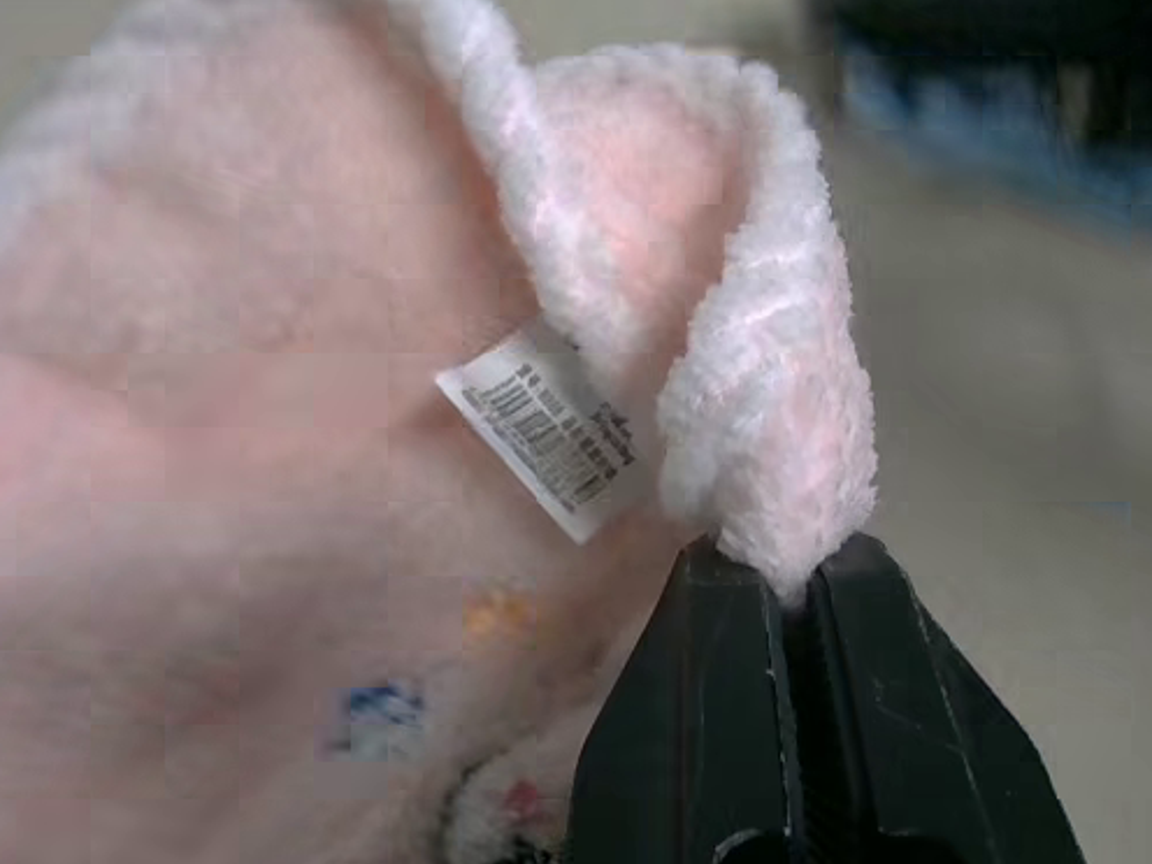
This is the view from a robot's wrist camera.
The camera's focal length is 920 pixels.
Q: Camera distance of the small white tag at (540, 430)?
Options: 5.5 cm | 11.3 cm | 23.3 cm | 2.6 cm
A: 11.3 cm
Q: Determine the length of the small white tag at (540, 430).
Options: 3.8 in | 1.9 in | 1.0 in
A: 1.0 in
